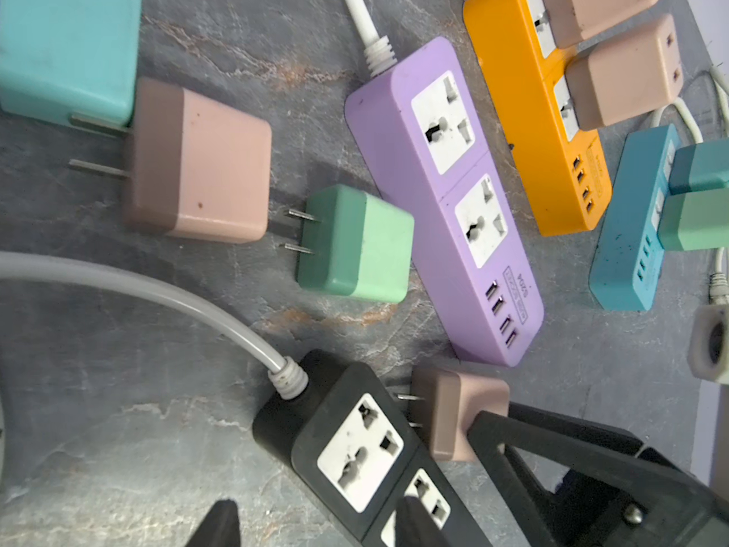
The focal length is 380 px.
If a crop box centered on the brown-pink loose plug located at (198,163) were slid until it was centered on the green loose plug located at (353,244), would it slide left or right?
right
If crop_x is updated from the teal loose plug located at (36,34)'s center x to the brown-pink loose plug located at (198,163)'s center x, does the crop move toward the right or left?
right
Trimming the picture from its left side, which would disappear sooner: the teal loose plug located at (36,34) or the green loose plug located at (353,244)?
the teal loose plug
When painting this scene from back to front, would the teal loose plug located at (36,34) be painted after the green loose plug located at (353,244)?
yes
